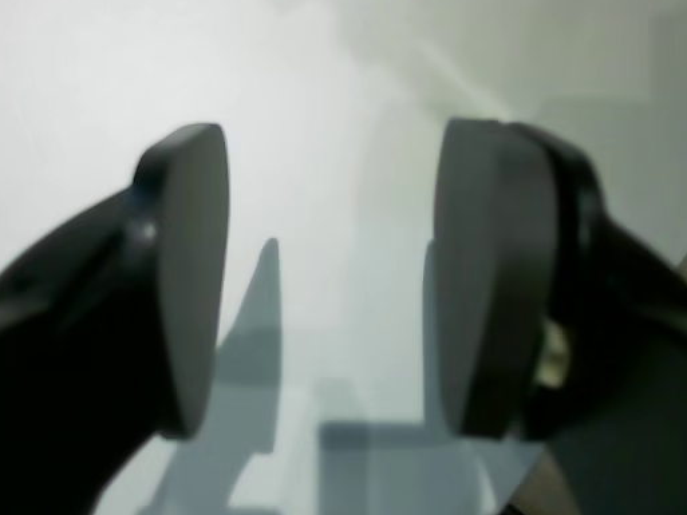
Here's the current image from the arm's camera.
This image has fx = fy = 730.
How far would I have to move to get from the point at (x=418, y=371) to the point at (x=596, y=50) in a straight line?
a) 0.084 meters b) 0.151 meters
a
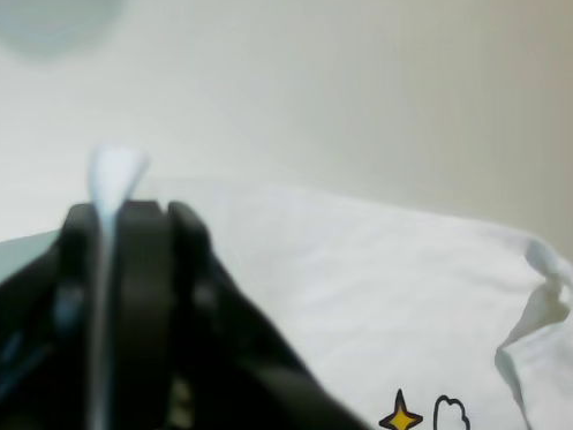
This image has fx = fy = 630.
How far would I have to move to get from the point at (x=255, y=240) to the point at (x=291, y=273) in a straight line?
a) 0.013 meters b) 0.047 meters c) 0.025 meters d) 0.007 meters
c
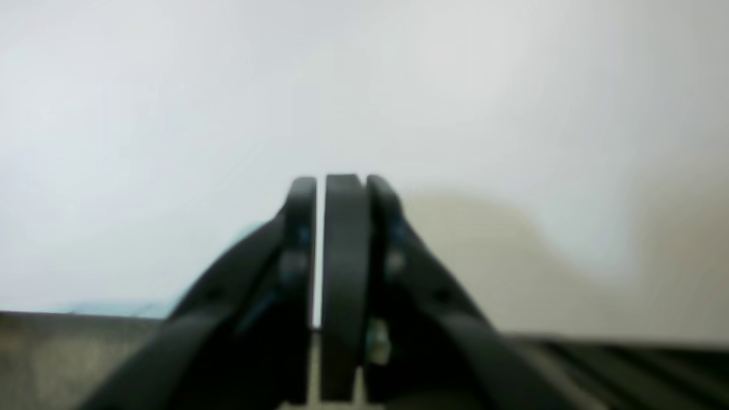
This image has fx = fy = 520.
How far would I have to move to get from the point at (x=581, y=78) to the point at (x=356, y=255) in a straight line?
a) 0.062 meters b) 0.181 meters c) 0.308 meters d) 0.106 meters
d
